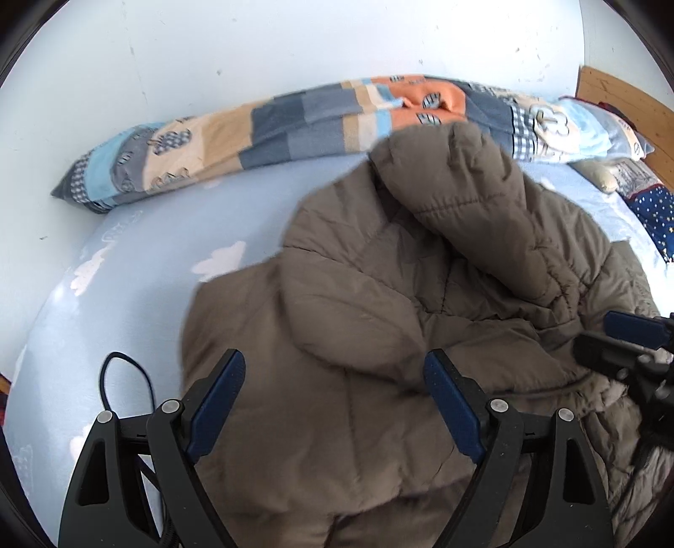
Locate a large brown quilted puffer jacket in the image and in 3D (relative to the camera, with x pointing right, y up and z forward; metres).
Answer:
(379, 316), at (0.023, -0.018, 0.131)

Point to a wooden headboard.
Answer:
[610, 92]

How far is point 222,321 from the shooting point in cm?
17.1

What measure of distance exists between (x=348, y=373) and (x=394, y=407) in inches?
1.20

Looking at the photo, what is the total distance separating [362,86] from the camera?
1.529ft

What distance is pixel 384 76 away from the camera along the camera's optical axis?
707 millimetres

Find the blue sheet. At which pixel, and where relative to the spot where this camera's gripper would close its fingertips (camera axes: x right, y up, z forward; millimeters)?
(126, 252), offset (-405, 92, 251)

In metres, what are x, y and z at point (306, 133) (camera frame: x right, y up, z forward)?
(-0.054, 0.293, 0.451)

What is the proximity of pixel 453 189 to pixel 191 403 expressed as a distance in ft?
0.552

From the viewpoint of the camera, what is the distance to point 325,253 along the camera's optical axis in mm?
157

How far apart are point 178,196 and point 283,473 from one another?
0.592m

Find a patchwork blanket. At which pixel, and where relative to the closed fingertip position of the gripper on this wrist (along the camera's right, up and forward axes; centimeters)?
[294,122], offset (-7.8, 35.1, 31.1)

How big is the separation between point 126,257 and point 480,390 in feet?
1.758

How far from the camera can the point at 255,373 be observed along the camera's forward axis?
14.1 cm

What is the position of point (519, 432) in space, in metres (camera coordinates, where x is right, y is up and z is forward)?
(0.054, -0.044, 0.051)

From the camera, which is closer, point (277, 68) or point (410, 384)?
point (410, 384)

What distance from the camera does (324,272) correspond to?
0.494 feet

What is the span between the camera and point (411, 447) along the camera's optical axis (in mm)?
98

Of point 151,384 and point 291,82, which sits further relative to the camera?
point 291,82

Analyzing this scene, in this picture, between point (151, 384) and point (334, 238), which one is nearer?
point (334, 238)

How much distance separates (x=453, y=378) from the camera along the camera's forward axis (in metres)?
0.084
